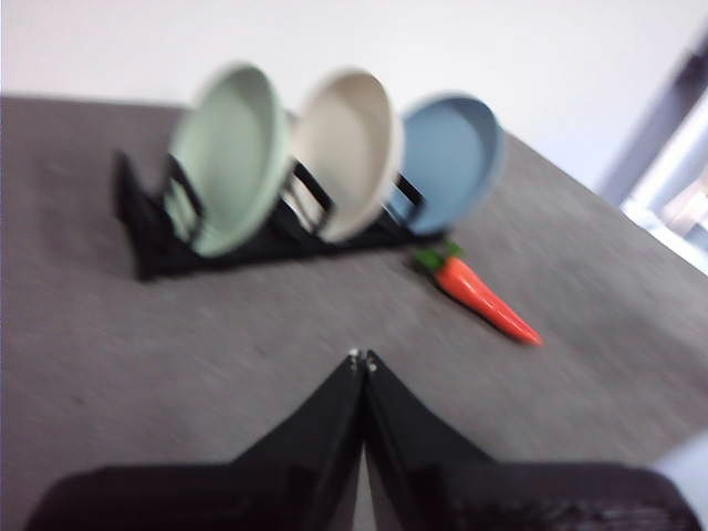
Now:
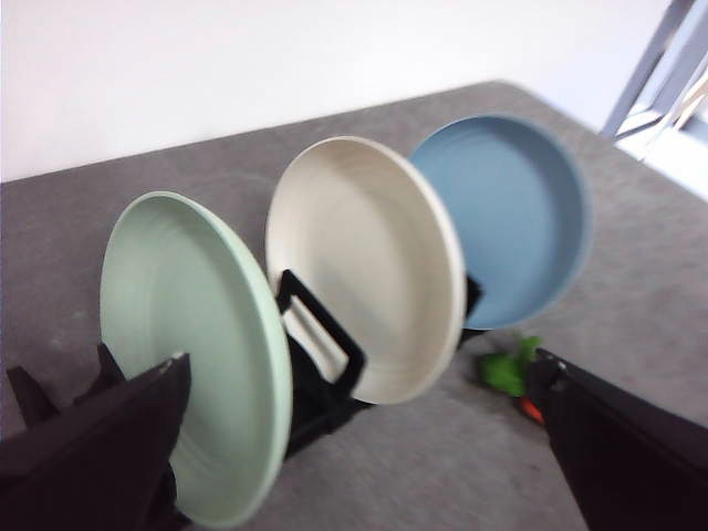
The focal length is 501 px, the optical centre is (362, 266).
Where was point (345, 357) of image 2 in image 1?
[319, 209]
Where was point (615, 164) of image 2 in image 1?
[571, 190]
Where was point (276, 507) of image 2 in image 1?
[253, 279]
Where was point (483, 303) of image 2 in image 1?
[425, 210]
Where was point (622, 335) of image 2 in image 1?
[530, 274]
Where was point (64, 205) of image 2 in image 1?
[147, 107]
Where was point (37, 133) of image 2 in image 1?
[141, 55]
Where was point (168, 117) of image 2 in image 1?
hidden
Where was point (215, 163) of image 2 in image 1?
hidden
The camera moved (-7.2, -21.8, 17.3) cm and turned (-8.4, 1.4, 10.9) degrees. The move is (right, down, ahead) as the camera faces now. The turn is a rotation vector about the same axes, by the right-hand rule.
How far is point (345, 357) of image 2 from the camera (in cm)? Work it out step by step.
Match in image 1: (319, 209)
Lens distortion: small
With the camera's turn undone = (319, 209) rotated by (8.4, -1.4, -10.9) degrees = (288, 144)
Disparity in y = 144 − 357 = -213 px
Pixels from centre = 144 − 266 = -122 px
Depth = (focal length × move down − pixels from centre × move ahead) ÷ disparity = (501 × (-21.8) − (-122) × 17.3) ÷ (-213) = (-10921.8 − (-2110.6)) ÷ (-213) = -8811.2 ÷ (-213) = 41.4 cm
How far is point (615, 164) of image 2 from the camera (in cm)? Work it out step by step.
Match in image 1: (571, 190)
Lens distortion: small
With the camera's turn undone = (571, 190) rotated by (8.4, -1.4, -10.9) degrees = (539, 75)
Disparity in y = 75 − 164 = -89 px
Pixels from centre = 75 − 266 = -191 px
Depth = (focal length × move down − pixels from centre × move ahead) ÷ disparity = (501 × (-21.8) − (-191) × 17.3) ÷ (-89) = (-10921.8 − (-3304.3)) ÷ (-89) = -7617.5 ÷ (-89) = 85.6 cm
